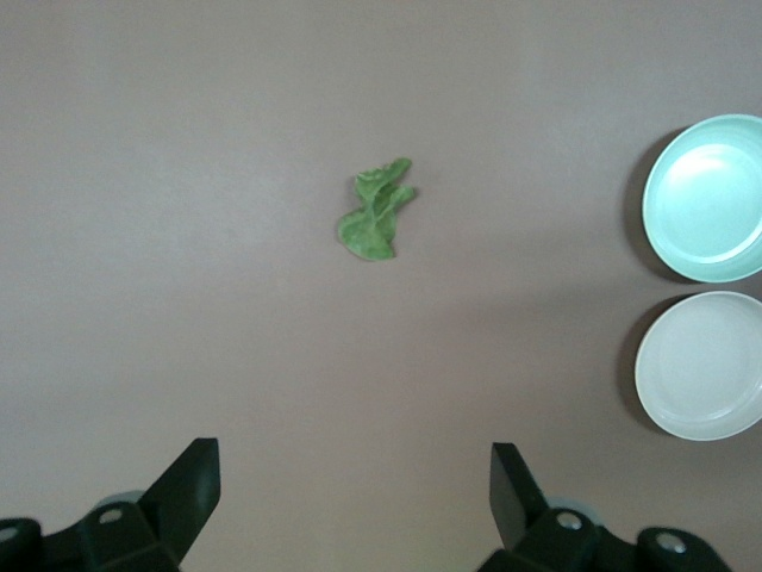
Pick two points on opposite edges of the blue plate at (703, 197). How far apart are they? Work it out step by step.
Physical span ≈ 19.1 cm
Edge pixels: (702, 122), (702, 280)
Span in pixels = 280 − 122 = 158 px
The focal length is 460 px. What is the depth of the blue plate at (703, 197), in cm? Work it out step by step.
Depth = focal length × physical span / span in pixels = 460 × 19.1 / 158 = 55.6 cm
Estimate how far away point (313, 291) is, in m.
0.586
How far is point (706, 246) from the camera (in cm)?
57.6
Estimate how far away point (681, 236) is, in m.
0.574
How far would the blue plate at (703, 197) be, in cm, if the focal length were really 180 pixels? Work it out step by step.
Depth = focal length × physical span / span in pixels = 180 × 19.1 / 158 = 21.8 cm
